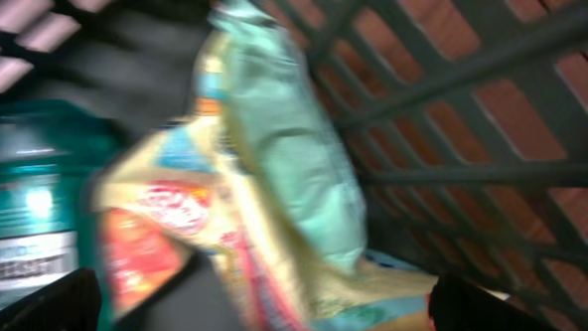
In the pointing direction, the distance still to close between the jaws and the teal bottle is nine centimetres.
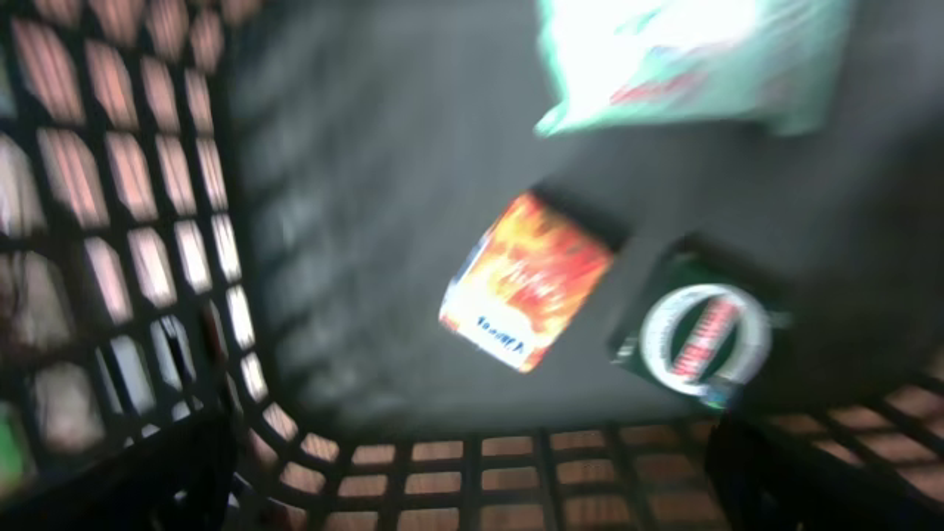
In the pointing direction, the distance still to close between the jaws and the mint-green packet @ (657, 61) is sixteen centimetres.
